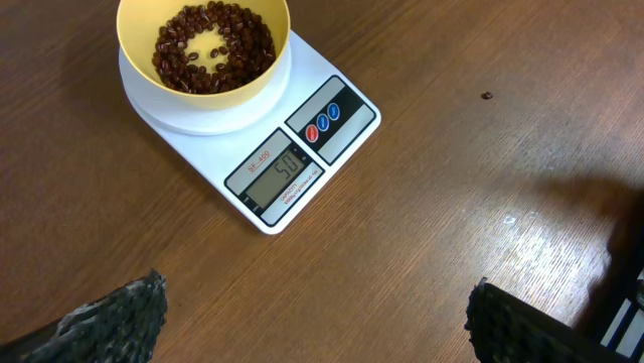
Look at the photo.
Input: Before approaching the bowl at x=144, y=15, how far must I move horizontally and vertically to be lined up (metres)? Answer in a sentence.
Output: The offset is 0.133 meters to the left and 0.077 meters up.
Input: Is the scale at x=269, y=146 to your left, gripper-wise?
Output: yes
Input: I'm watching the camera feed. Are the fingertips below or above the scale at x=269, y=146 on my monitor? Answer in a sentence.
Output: In the image, the fingertips are below the scale at x=269, y=146.
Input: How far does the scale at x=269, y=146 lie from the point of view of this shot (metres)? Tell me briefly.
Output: Roughly 0.280 meters.
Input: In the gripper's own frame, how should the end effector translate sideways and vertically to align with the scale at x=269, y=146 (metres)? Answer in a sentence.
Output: The in-plane displacement from the gripper axis to the scale at x=269, y=146 amounts to 0.045 meters to the left and 0.024 meters down.
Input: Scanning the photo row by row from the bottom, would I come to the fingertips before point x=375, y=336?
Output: No.
